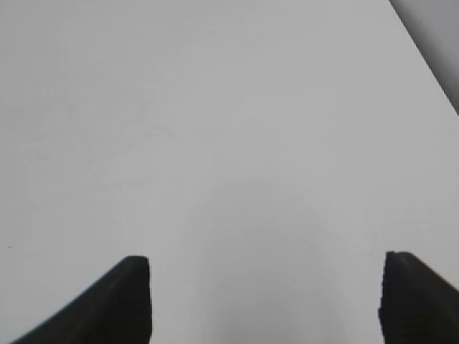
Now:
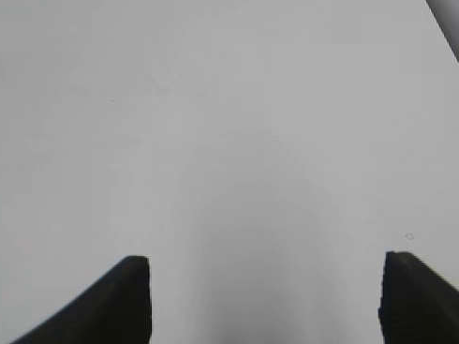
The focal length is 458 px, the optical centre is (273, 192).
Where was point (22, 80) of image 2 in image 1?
[40, 123]
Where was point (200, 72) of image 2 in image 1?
[208, 115]
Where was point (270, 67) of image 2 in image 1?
[273, 109]
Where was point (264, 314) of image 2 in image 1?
[270, 343]
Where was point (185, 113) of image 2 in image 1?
[192, 152]
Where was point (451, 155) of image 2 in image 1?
[448, 188]
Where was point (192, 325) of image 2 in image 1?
out of view
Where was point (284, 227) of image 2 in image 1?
[288, 258]
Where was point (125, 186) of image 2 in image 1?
[135, 220]
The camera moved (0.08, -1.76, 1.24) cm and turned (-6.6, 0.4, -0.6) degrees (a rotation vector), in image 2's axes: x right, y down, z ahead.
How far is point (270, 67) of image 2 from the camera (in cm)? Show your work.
In image 1: (273, 109)
Lens distortion: small
With the camera's turn undone = (273, 109) rotated by (6.6, -0.4, 0.6) degrees = (271, 53)
Shift in y = 53 - 67 = -14 px
Pixels from centre = 53 - 192 = -139 px
Depth = (focal length * move down - pixels from centre * move ahead) / shift = (458 * (-1.76) - (-139) * 1.24) / (-14) = (-806.08 - (-172.36)) / (-14) = -633.72 / (-14) = 45.3 cm
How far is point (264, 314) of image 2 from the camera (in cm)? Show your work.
In image 1: (270, 343)
Lens distortion: small
With the camera's turn undone = (270, 343) rotated by (6.6, -0.4, 0.6) degrees = (266, 286)
Shift in y = 286 - 314 = -28 px
Pixels from centre = 286 - 192 = 94 px
Depth = (focal length * move down - pixels from centre * move ahead) / shift = (458 * (-1.76) - 94 * 1.24) / (-28) = (-806.08 - 116.56) / (-28) = -922.64 / (-28) = 33.0 cm
